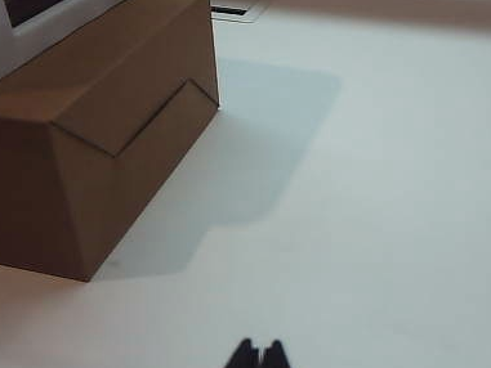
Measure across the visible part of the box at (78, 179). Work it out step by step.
Actual size ≈ 10.1 cm
Opposite edges: (30, 63), (110, 253)
Size in pixels = √((110 - 30)² + (253 - 63)²) = 206 px
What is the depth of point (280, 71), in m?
0.475
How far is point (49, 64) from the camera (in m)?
0.281
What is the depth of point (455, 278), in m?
0.289
